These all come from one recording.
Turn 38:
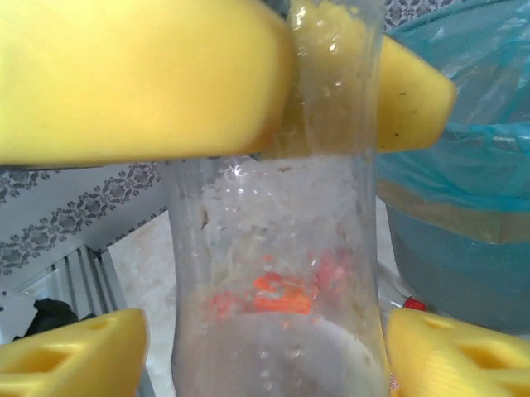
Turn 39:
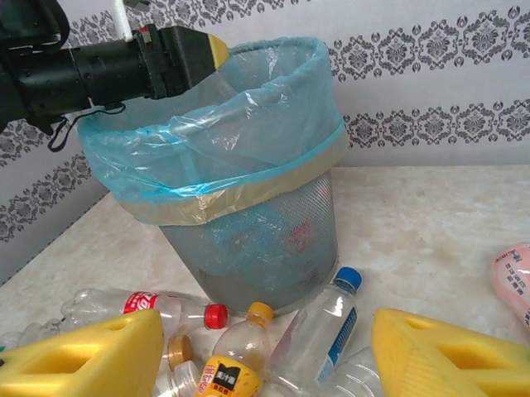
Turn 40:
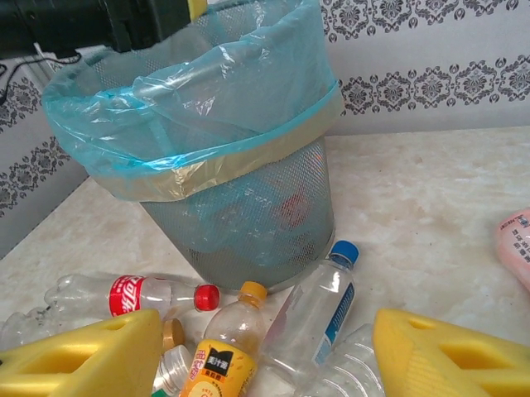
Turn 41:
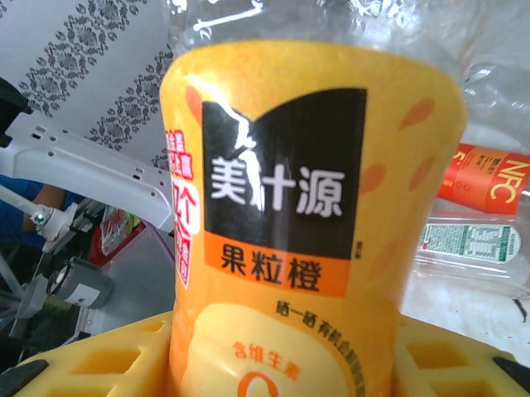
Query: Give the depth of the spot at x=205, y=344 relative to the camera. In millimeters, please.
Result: 59 millimeters
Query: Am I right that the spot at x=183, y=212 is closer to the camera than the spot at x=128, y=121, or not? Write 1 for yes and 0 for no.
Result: 1
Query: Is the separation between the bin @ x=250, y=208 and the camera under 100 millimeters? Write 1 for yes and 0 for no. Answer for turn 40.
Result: 0
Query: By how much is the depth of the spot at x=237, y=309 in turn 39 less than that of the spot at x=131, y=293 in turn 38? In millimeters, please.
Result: 144 millimeters
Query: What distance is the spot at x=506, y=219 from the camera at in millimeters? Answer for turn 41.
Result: 251 millimeters
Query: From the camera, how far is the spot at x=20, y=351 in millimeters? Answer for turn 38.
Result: 67 millimeters
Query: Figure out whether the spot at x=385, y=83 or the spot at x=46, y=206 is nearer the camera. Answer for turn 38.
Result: the spot at x=385, y=83
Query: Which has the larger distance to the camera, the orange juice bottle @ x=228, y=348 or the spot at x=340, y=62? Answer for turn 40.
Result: the spot at x=340, y=62
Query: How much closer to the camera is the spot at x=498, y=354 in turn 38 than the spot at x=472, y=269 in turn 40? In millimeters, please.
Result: 287 millimeters
